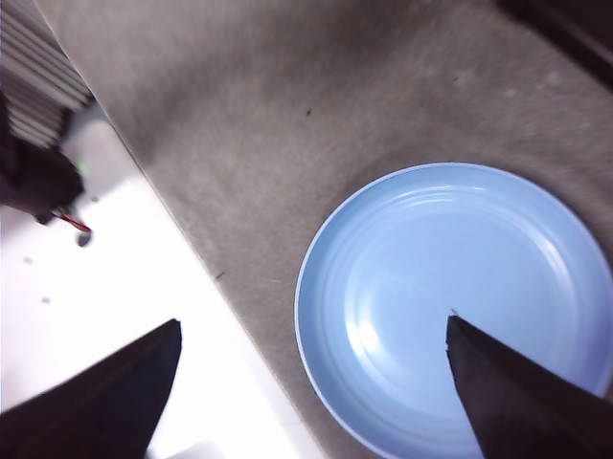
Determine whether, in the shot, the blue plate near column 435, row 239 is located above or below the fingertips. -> above
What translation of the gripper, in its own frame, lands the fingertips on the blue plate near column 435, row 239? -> 8.5 centimetres to the right, 4.6 centimetres down, 17.8 centimetres forward
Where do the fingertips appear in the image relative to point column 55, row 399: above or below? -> above
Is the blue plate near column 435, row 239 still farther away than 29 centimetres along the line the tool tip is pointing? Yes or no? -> no
